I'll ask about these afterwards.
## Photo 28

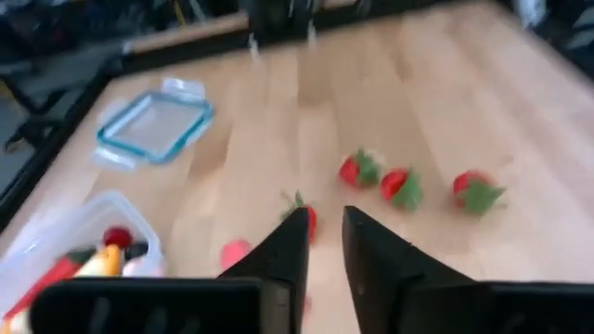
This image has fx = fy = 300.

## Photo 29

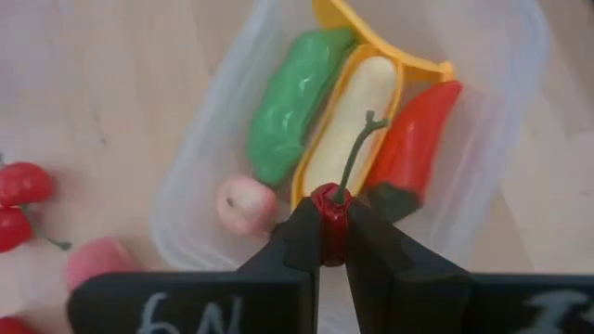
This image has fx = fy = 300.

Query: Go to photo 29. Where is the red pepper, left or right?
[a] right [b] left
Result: [a] right
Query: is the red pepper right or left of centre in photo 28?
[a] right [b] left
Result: [b] left
